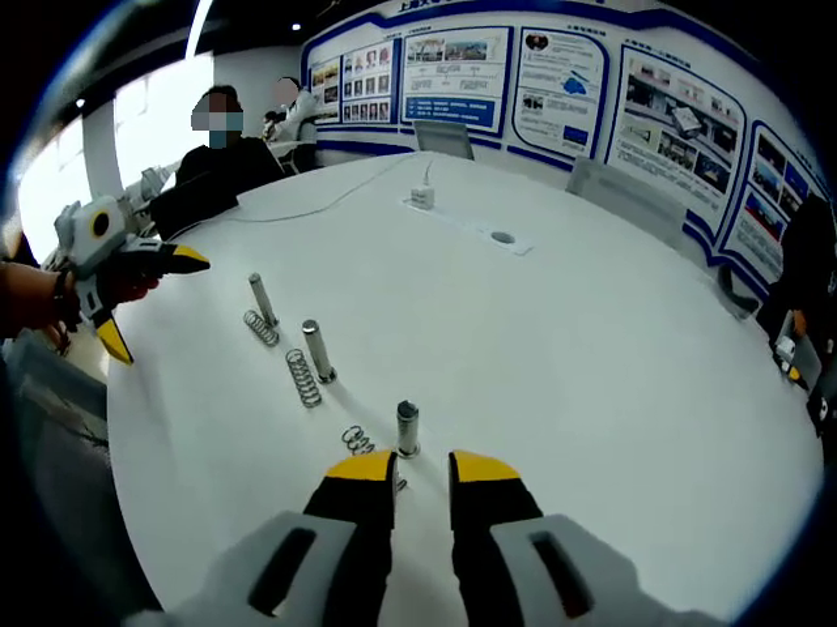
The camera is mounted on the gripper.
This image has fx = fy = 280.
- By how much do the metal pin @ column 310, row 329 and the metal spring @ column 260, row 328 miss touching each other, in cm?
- about 6.2 cm
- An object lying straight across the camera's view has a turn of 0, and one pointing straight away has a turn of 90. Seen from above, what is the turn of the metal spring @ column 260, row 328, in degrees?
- about 34 deg
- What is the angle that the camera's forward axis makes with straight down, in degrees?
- about 48 deg
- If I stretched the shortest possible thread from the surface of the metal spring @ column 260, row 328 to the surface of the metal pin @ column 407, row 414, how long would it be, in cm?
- about 14.7 cm
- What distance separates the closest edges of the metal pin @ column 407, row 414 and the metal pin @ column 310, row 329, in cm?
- about 7.5 cm
